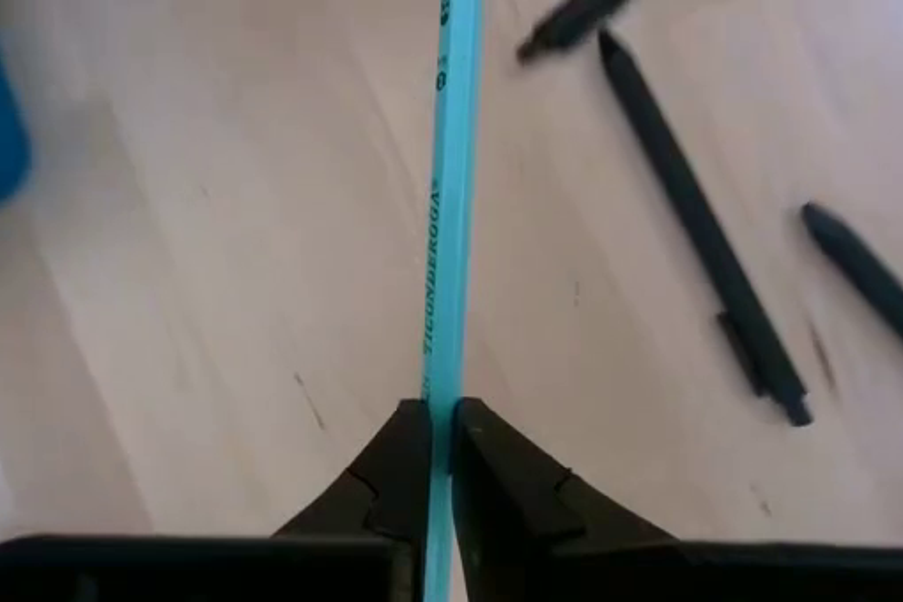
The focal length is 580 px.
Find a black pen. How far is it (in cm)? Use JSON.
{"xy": [746, 324], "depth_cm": 18.5}
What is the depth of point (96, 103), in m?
0.22
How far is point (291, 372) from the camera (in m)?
0.21
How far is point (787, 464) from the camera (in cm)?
18.7
